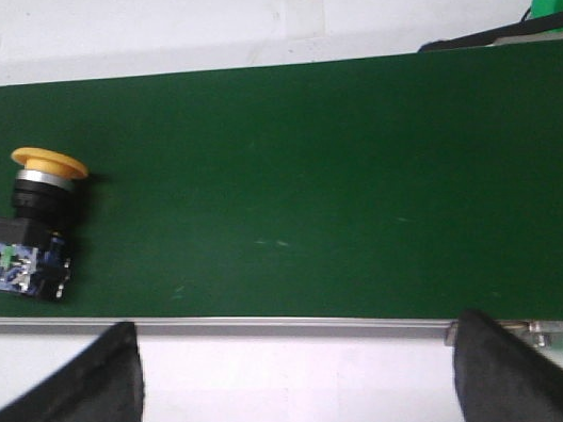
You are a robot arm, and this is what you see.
### So how far away from us is pixel (284,222) in this picture?
Estimated at 27.7 centimetres.

### ok so pixel (253,138) and pixel (33,340), which one is further away from the camera in this shot
Pixel (33,340), by depth.

### Compared with pixel (131,142), is pixel (432,204) closer to the camera?
yes

### How far does pixel (4,201) lie from the point of view of this shot?
32.0 centimetres from the camera.

### Distance of pixel (366,67) from the lens?
About 29.8 centimetres from the camera.

